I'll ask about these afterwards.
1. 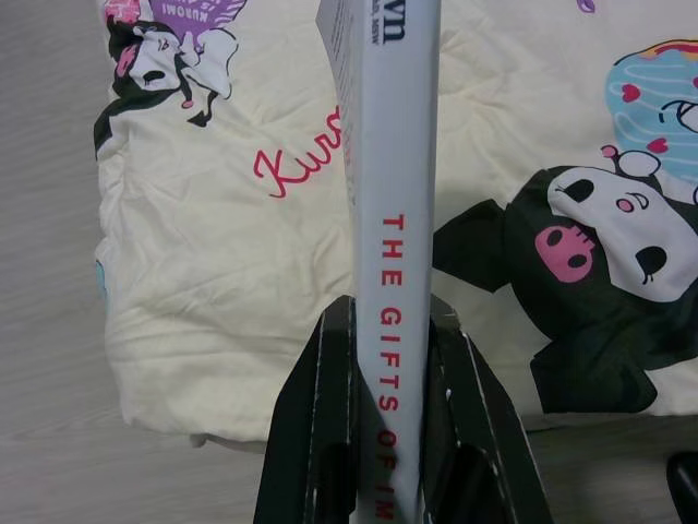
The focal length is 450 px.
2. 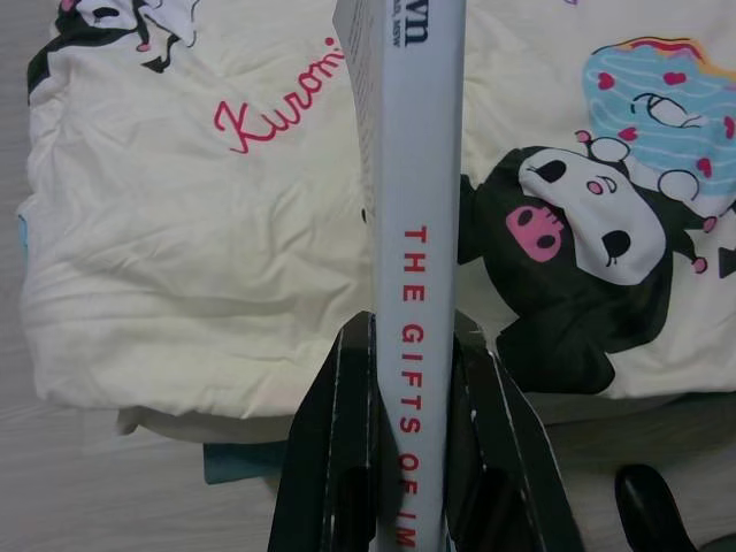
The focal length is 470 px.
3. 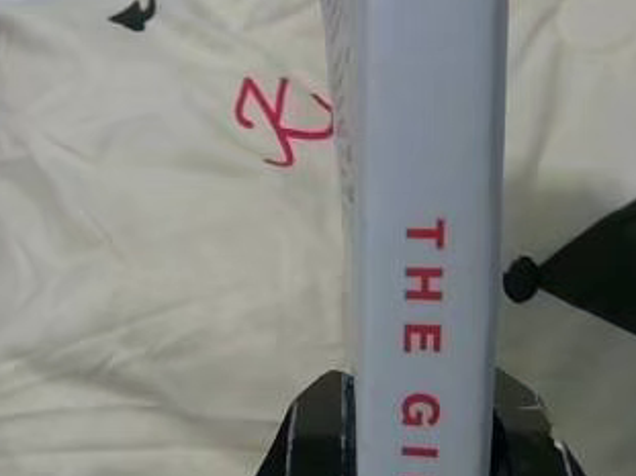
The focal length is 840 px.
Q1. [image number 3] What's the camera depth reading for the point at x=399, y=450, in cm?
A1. Looking through the camera, the point at x=399, y=450 is about 7.1 cm away.

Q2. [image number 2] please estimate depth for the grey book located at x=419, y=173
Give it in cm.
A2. Looking through the camera, the grey book located at x=419, y=173 is about 7.0 cm away.

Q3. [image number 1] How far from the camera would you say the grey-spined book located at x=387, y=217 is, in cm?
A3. The photo places the grey-spined book located at x=387, y=217 at a depth of 7.3 cm.

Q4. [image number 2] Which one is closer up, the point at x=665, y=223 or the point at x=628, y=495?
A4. In the depth comparison of the point at x=665, y=223 and the point at x=628, y=495, the closer one is the point at x=665, y=223.

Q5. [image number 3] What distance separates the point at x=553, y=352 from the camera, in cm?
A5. In camera coordinates, the point at x=553, y=352 has a depth of 31.1 cm.

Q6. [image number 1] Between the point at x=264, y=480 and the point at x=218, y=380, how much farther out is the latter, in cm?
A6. The camera's distance to the point at x=218, y=380 is greater than its distance to the point at x=264, y=480 by 28.5 cm.

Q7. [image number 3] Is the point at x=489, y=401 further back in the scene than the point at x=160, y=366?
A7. no

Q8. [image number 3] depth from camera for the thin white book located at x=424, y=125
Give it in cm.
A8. The scene depth at the thin white book located at x=424, y=125 is 7.1 cm.

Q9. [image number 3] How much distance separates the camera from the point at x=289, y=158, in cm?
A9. The photo places the point at x=289, y=158 at a depth of 35.7 cm.

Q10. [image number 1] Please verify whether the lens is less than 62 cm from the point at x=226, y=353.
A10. yes

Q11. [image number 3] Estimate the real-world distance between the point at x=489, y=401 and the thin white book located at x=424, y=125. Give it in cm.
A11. Measured in 3D, the distance from the point at x=489, y=401 to the thin white book located at x=424, y=125 is 2.4 cm.

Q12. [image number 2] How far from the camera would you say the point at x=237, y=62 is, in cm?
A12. The camera is separated from the point at x=237, y=62 by 36.6 cm.

